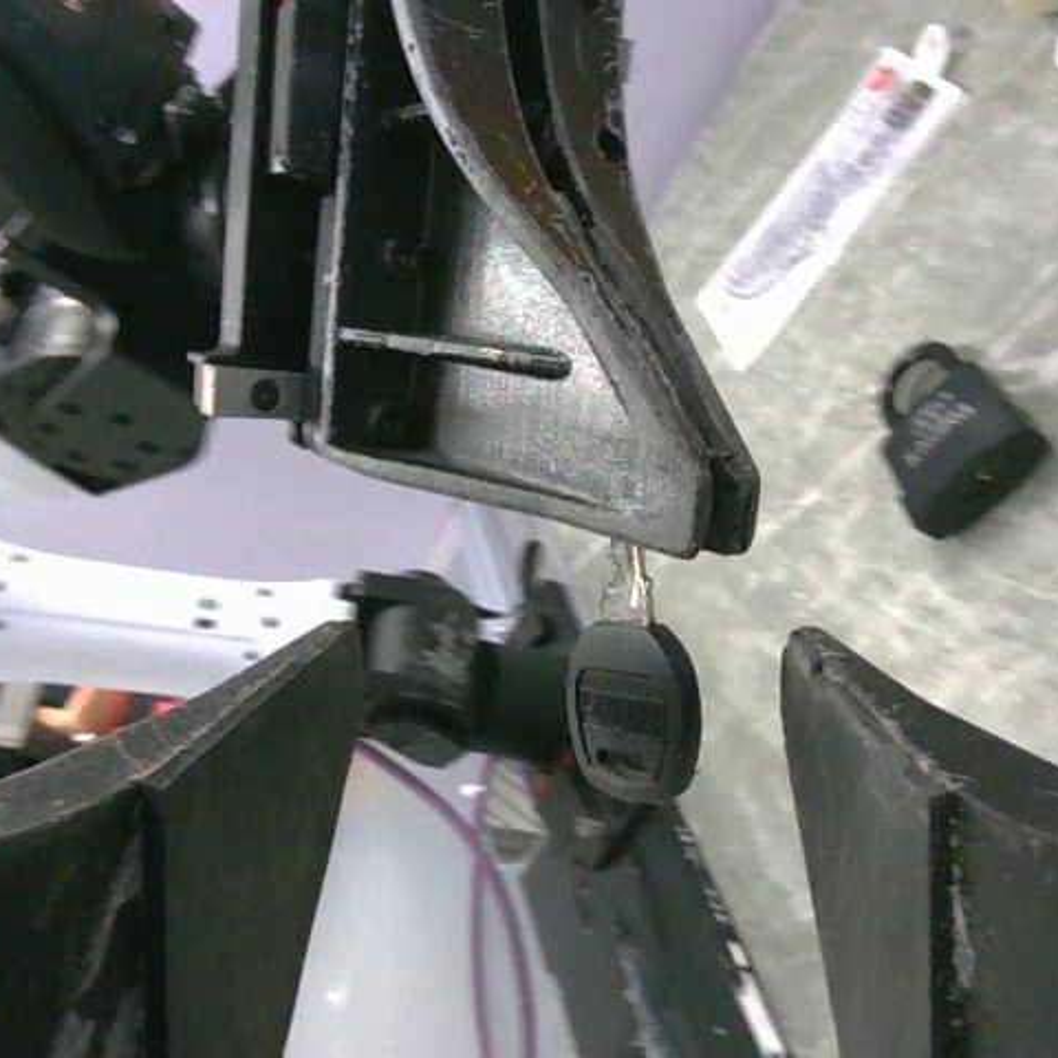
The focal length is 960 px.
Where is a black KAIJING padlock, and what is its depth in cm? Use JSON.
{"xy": [966, 446], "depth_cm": 35.2}
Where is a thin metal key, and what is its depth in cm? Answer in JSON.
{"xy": [635, 704], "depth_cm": 13.8}
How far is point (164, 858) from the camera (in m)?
0.08
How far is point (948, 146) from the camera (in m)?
0.46
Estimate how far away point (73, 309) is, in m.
0.26
